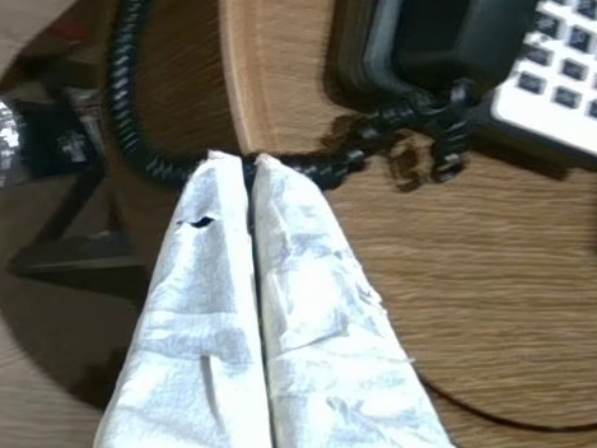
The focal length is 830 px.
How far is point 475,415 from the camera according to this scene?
0.394 metres

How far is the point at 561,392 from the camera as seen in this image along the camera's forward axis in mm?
425

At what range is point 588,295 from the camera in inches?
17.24

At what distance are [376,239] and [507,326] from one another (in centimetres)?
8.6

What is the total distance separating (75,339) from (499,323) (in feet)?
1.974

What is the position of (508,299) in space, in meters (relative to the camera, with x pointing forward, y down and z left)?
(0.409, 0.036, -0.096)

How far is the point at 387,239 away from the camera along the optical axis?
14.63 inches

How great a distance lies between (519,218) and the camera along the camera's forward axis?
0.416 metres

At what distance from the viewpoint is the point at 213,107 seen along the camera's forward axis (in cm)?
33.8

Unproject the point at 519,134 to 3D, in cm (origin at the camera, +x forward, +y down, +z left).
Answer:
(37.5, -3.9, -9.3)

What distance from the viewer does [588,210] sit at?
1.446 feet

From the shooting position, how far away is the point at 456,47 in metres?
0.318

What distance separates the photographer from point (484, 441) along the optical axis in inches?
15.38

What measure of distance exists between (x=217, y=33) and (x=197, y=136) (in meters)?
0.045

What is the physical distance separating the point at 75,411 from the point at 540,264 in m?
0.621

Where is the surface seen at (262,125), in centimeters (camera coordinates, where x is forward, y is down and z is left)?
(33.5, -4.0, 1.6)
